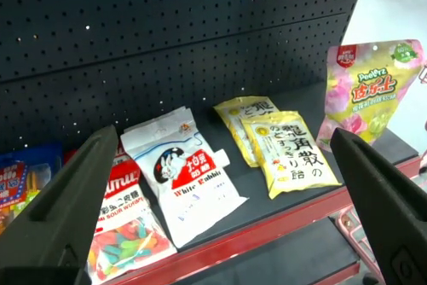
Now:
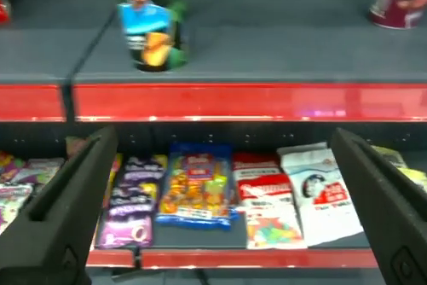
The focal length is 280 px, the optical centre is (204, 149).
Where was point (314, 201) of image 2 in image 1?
[174, 184]
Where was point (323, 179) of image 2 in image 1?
[181, 152]
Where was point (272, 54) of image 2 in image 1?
out of view
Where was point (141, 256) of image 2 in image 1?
out of view
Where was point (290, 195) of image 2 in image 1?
[137, 187]
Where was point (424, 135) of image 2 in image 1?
[286, 71]
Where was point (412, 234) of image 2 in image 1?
on the gripper
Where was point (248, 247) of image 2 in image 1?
[93, 283]
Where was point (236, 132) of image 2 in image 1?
[56, 123]
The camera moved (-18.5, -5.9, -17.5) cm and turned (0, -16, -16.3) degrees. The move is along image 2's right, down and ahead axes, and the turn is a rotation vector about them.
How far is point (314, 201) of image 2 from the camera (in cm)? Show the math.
Match in image 1: (174, 184)
Lens distortion: small
Corrected for the turn = (174, 184) rotated by (0, 16, 16.3) degrees = (243, 185)
Disparity in x = 243 - 314 = -71 px
Pixels from centre = 243 - 204 = 39 px
Depth = (focal length * move right - pixels from centre * move ahead) / disparity = (280 * (-18.5) - 39 * (-17.5)) / (-71) = (-5180 - (-682.5)) / (-71) = -4497.5 / (-71) = 63.3 cm
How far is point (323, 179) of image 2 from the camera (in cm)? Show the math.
Match in image 1: (181, 152)
Lens distortion: small
Corrected for the turn = (181, 152) rotated by (0, 16, 16.3) degrees = (259, 157)
Disparity in x = 259 - 323 = -64 px
Pixels from centre = 259 - 204 = 55 px
Depth = (focal length * move right - pixels from centre * move ahead) / disparity = (280 * (-18.5) - 55 * (-17.5)) / (-64) = (-5180 - (-962.5)) / (-64) = -4217.5 / (-64) = 65.9 cm
